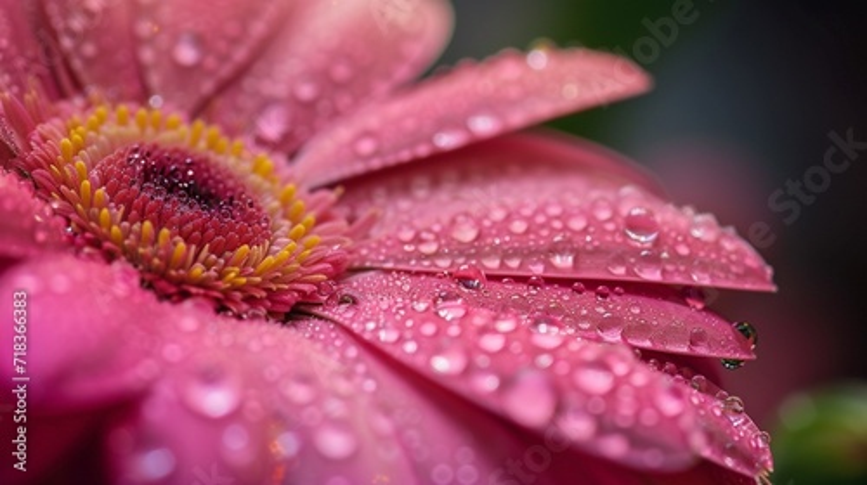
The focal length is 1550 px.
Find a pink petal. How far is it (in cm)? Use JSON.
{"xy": [545, 373], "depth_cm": 10.9}
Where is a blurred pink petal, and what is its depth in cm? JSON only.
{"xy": [545, 222], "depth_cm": 13.9}
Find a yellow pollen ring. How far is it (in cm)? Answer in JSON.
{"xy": [156, 232], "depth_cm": 12.8}
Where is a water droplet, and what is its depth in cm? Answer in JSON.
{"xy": [212, 394], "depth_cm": 10.2}
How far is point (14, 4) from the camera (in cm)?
13.9
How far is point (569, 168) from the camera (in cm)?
16.2
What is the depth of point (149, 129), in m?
0.147
